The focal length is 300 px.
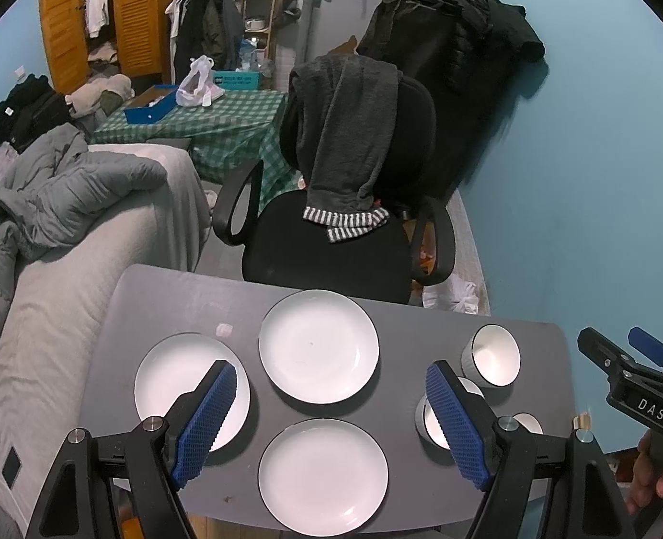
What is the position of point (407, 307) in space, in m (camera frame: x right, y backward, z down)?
(0.137, -0.511, 0.068)

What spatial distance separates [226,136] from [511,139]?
4.300ft

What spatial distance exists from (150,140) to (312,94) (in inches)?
43.65

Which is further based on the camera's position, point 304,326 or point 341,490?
point 304,326

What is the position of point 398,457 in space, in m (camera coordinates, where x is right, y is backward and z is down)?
(0.102, -0.369, 0.282)

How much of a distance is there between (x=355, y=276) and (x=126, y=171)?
80.0 cm

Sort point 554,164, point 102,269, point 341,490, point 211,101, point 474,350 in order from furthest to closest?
point 211,101 → point 102,269 → point 554,164 → point 474,350 → point 341,490

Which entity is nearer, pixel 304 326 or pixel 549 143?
pixel 304 326

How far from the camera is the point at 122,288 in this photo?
0.431 m

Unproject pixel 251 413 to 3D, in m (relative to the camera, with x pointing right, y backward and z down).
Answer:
(-0.115, -0.376, 0.205)

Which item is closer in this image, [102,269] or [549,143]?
[549,143]

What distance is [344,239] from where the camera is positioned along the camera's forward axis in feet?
2.830

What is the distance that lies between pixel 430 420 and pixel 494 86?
3.393 feet

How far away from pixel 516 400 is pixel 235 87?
6.919 feet

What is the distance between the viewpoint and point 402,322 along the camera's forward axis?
494mm

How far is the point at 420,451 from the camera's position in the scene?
1.237 ft

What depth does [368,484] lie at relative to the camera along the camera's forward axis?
1.076ft

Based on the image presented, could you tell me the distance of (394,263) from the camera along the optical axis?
84.6 centimetres

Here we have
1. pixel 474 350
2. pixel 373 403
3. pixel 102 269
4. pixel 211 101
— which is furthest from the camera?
pixel 211 101

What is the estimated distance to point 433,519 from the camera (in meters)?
0.313

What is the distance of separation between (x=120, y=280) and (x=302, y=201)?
0.608 metres

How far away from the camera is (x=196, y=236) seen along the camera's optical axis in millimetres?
1227

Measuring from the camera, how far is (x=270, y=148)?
1394 mm
